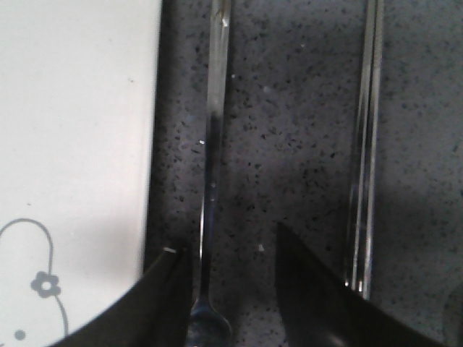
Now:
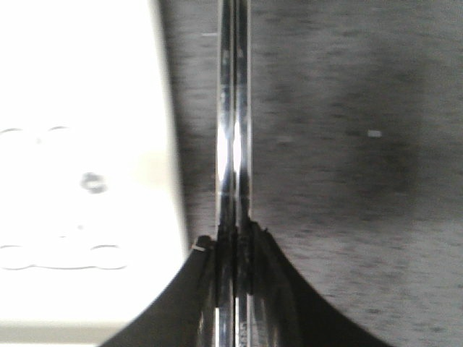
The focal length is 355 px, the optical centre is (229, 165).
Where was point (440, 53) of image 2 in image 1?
[408, 179]
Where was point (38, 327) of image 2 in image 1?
out of view
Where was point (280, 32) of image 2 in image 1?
[263, 146]
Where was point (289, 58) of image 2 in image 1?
[270, 171]
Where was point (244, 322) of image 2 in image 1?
moved
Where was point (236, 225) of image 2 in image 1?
moved
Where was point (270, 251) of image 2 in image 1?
on the gripper
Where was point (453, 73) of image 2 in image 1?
[420, 199]
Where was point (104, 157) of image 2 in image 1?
[68, 255]
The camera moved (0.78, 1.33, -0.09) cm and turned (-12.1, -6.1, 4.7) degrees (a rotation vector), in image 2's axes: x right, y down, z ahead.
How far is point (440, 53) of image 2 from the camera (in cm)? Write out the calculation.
Same point in image 1: (408, 179)
Lens distortion: small
With the camera's turn undone = (408, 179) rotated by (12.1, 6.1, -4.7) degrees = (460, 84)
Shift in y = 84 − 53 = 31 px
Pixels from centre = 84 − 165 = -81 px
Depth = (focal length × move down − pixels from centre × move ahead) / shift = (355 × 1.33 − (-81) × (-0.09)) / 31 = (472.15 − 7.29) / 31 = 464.86 / 31 = 15.0 cm
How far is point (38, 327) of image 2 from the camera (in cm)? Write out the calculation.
Same point in image 1: out of view, so can't triangulate
Depth by eye ≈ 18.5 cm
